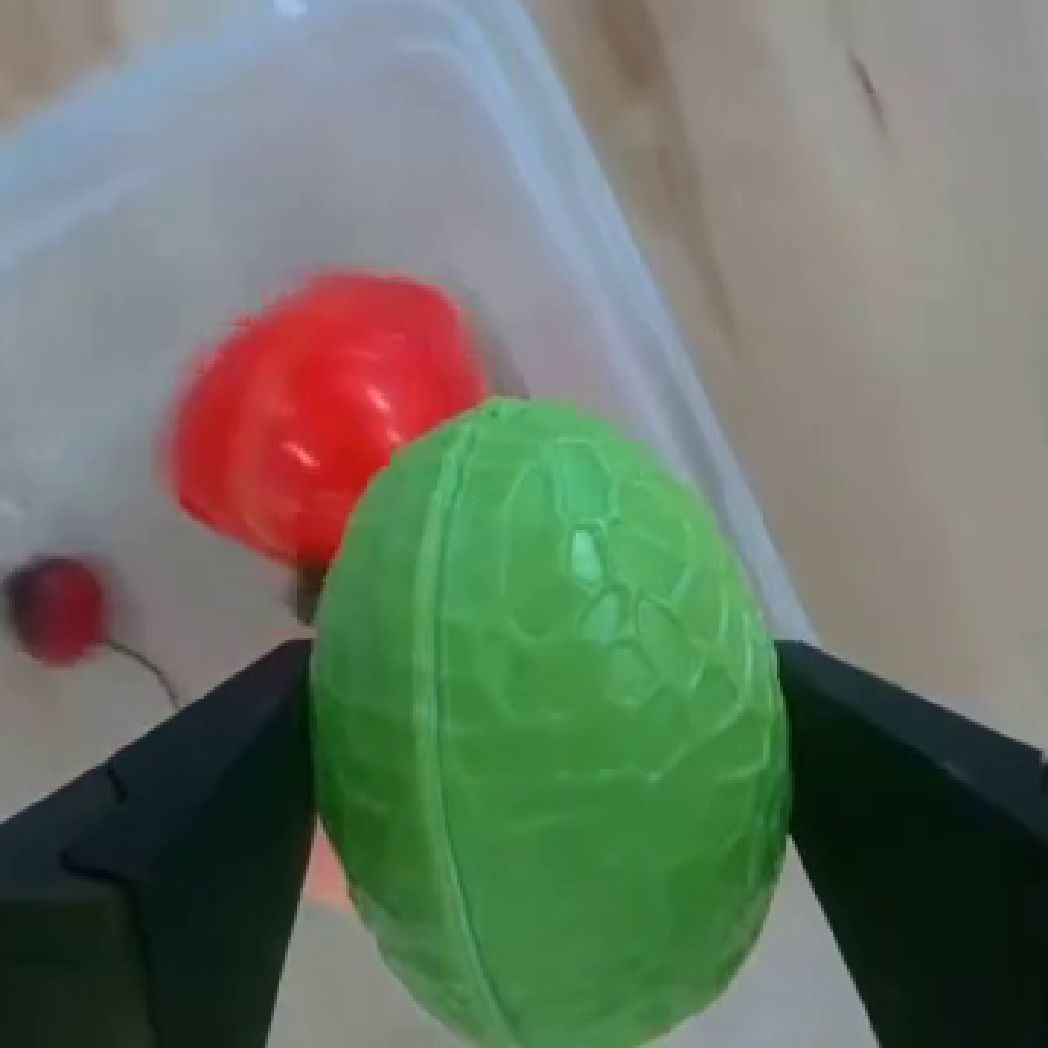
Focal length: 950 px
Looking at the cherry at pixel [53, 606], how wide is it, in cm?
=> 2.2 cm
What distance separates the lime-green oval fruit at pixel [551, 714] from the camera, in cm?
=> 7.7 cm
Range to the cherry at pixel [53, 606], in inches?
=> 7.9 in
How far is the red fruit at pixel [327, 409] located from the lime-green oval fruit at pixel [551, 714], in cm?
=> 8.8 cm
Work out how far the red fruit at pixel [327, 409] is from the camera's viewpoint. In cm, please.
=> 15.3 cm
